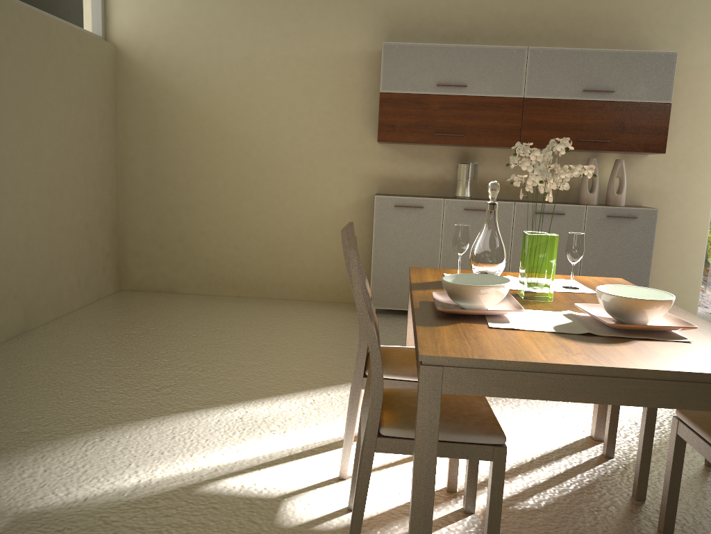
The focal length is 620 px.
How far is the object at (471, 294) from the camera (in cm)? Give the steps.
Edge pixels: (443, 288), (509, 288)
Real span ≈ 22.3 cm
Span in the image = 509 - 443 = 66 px
Distance = focal length * real span / span in the image = 620 * 22.3 / 66 = 209.5 cm
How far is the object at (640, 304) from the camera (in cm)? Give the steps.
Edge pixels: (596, 291), (674, 300)
Real span ≈ 25.4 cm
Span in the image = sqrt((674 - 596)^2 + (300 - 291)^2) = 79 px
Distance = focal length * real span / span in the image = 620 * 25.4 / 79 = 199.3 cm
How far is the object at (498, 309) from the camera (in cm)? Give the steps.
Edge pixels: (434, 302), (521, 305)
Real span ≈ 29.5 cm
Span in the image = sqrt((521 - 434)^2 + (305 - 302)^2) = 87 px
Distance = focal length * real span / span in the image = 620 * 29.5 / 87 = 210.2 cm
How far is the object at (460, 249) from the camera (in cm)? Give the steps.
Edge pixels: (461, 223), (458, 273)
Real span ≈ 21.3 cm
Span in the image = sqrt((461 - 458)^2 + (273 - 223)^2) = 50 px
Distance = focal length * real span / span in the image = 620 * 21.3 / 50 = 264.1 cm
